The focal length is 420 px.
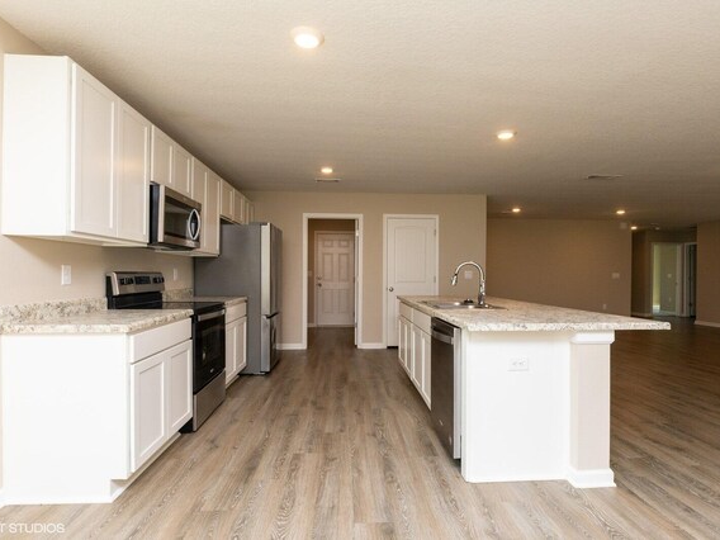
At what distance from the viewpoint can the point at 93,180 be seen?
218cm

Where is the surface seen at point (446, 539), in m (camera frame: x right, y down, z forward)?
(0.38, 1.16, 1.79)

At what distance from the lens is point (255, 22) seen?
6.49 ft

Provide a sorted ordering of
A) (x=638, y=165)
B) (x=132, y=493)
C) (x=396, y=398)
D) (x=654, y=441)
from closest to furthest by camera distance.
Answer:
(x=132, y=493)
(x=654, y=441)
(x=396, y=398)
(x=638, y=165)

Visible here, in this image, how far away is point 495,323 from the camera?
2.15 meters

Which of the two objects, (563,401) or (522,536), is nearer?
(522,536)

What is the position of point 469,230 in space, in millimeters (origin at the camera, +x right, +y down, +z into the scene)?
(1646, -597, 6210)

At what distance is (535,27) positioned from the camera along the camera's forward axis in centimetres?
198

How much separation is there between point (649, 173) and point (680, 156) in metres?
0.71

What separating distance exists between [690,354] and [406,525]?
571 centimetres

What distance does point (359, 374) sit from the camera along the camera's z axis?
4.63 meters

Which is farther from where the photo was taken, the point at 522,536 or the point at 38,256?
the point at 38,256

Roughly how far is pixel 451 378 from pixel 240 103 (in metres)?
2.31

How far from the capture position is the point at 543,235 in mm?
8903

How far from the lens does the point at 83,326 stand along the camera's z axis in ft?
6.65

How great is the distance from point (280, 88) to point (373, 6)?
99 centimetres

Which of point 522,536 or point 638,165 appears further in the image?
point 638,165

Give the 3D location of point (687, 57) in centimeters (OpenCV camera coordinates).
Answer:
(177, -115, 223)

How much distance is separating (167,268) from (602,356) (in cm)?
356

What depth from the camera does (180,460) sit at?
99.7 inches

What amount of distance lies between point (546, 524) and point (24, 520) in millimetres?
2385

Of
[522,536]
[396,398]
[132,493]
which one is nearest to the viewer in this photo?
[522,536]

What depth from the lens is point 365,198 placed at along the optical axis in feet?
20.0
